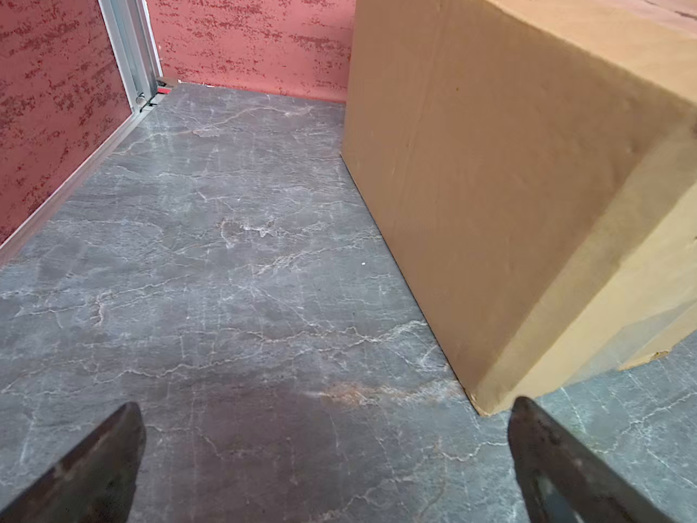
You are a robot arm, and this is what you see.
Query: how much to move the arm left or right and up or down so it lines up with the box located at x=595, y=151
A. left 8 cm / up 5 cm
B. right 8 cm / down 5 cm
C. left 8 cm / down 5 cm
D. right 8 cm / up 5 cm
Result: D. right 8 cm / up 5 cm
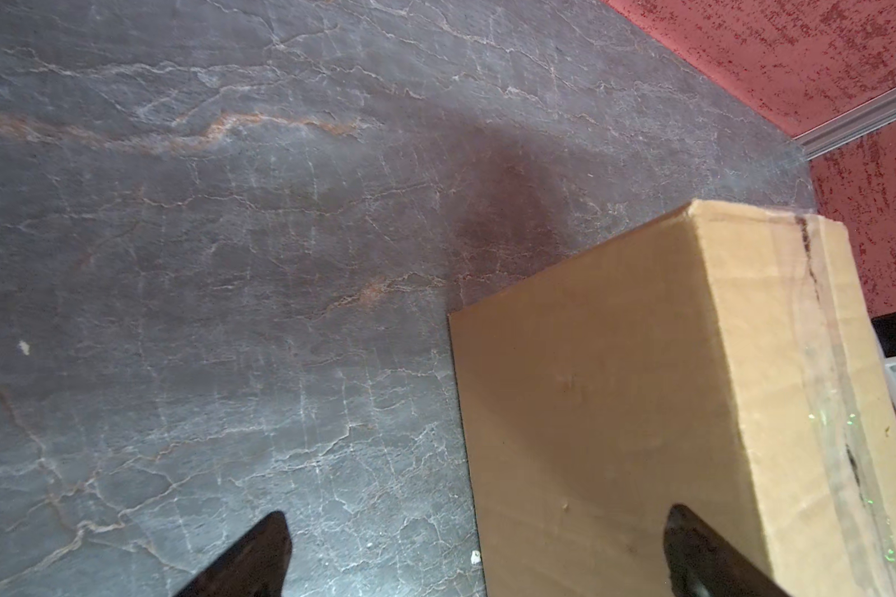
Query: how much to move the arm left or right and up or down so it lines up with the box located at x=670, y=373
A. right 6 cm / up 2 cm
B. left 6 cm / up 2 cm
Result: A. right 6 cm / up 2 cm
